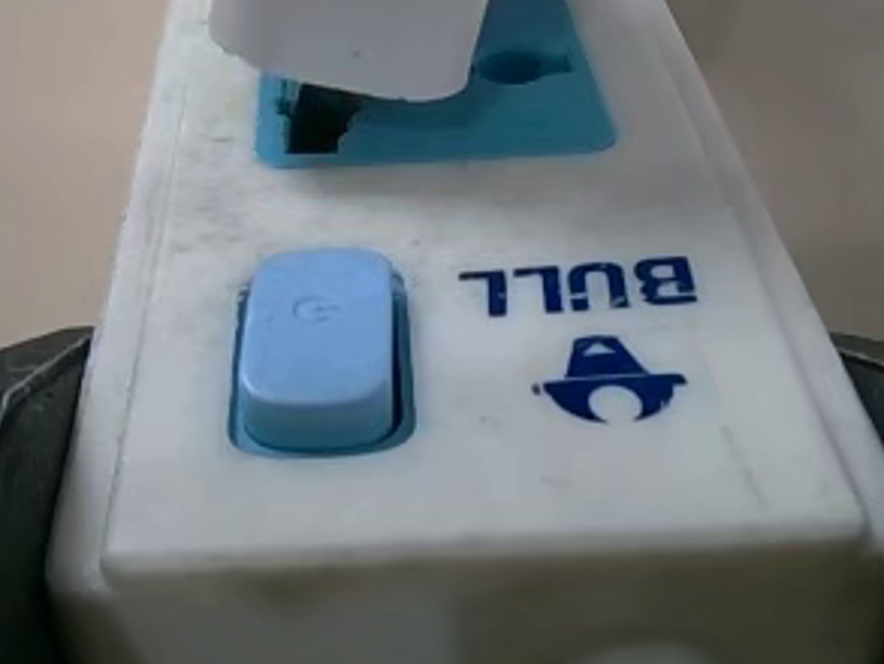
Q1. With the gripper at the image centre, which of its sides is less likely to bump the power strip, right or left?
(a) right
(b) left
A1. (b) left

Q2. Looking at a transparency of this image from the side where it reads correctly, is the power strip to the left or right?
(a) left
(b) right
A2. (b) right

